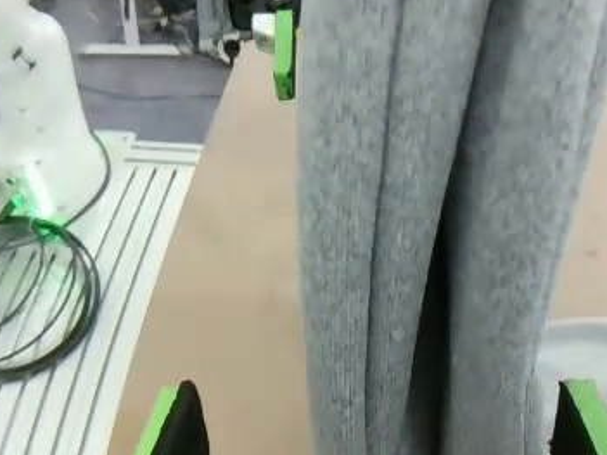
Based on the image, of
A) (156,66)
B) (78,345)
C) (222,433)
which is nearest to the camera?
(222,433)

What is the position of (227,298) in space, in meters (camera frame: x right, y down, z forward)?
(-0.066, 0.060, 0.531)

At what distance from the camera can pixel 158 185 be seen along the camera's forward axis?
32.81 inches

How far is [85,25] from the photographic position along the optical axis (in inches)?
105.10

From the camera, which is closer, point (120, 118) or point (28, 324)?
point (28, 324)

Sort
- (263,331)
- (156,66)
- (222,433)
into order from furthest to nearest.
1. (156,66)
2. (263,331)
3. (222,433)

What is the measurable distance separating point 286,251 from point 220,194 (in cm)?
10.3

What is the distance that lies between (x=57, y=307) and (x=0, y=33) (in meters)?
0.31

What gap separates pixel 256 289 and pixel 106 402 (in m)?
0.21

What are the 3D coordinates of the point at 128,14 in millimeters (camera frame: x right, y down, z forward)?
(-749, -878, 2462)

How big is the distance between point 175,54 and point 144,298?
196.1 cm

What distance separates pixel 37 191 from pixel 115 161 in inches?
5.76

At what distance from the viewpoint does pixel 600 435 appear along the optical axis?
0.345ft

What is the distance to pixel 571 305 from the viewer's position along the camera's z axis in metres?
0.52

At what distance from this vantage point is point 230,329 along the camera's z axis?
50.9 cm

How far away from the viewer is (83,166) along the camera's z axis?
31.53 inches

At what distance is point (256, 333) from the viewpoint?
507 millimetres

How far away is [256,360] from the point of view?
0.49 meters

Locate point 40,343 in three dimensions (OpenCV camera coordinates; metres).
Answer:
(-0.298, 0.128, 0.657)

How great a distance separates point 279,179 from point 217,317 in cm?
18.2

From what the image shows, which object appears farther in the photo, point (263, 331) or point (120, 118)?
point (120, 118)

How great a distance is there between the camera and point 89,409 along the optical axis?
593 mm

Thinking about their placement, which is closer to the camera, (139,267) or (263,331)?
(263,331)
